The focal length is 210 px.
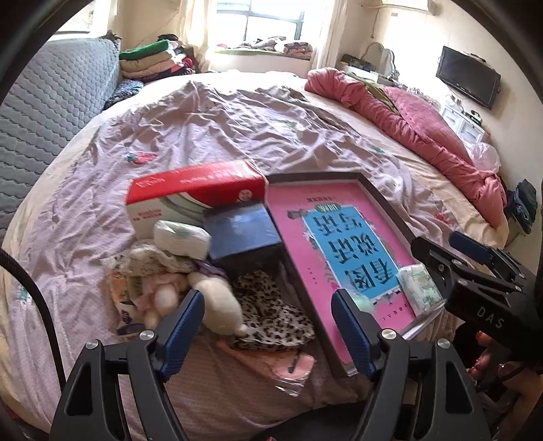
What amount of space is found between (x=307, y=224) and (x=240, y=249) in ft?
0.45

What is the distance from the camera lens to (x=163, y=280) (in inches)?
6.52

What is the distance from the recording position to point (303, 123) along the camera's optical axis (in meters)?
0.56

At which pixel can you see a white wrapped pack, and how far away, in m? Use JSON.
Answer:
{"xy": [180, 237], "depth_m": 0.173}

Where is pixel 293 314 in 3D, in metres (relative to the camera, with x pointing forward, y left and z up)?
(0.209, -0.025, -0.081)

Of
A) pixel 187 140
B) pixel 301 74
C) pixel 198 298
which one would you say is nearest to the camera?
pixel 198 298

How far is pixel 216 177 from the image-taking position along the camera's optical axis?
240mm

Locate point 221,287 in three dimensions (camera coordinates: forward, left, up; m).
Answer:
(0.164, 0.039, -0.041)

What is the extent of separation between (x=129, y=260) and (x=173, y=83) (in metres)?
1.35

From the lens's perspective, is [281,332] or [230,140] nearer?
[281,332]

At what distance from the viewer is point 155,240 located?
0.555 feet

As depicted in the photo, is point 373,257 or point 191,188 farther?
point 373,257

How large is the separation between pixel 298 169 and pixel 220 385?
0.37 metres

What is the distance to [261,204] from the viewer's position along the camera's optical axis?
24.6 centimetres

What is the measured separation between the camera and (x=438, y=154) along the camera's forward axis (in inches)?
22.23

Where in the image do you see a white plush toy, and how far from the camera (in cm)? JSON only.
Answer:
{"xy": [220, 305], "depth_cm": 14.9}

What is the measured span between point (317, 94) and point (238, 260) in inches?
46.77

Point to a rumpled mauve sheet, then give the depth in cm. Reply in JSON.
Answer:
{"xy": [210, 129], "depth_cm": 46.9}

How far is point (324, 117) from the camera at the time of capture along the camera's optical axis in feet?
2.07

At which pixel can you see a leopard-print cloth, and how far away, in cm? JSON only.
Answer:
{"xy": [271, 315], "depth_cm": 20.6}

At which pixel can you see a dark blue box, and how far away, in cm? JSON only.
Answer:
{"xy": [241, 234], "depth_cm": 21.4}

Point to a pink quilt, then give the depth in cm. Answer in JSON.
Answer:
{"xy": [424, 129], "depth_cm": 61.0}

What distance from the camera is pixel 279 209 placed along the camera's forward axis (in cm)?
31.4
